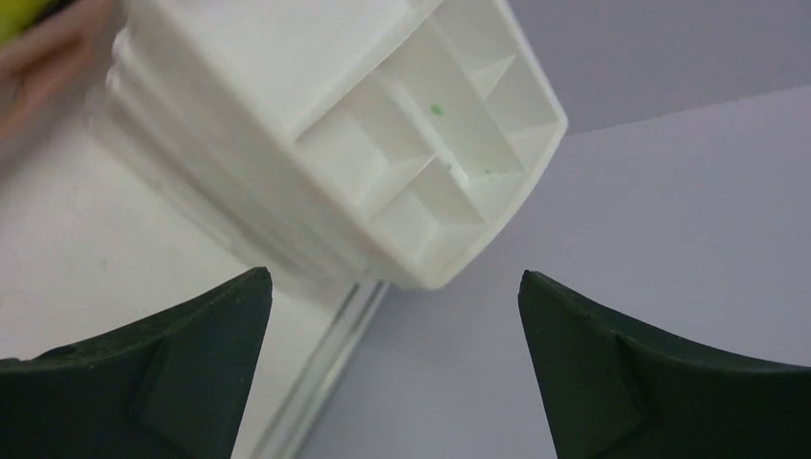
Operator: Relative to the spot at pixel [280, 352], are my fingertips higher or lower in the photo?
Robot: In the photo, the fingertips appear higher than the spot at pixel [280, 352].
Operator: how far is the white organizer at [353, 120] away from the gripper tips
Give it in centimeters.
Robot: I estimate 18.6 centimeters.
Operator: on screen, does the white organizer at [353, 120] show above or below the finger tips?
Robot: The white organizer at [353, 120] appears above the finger tips in the picture.
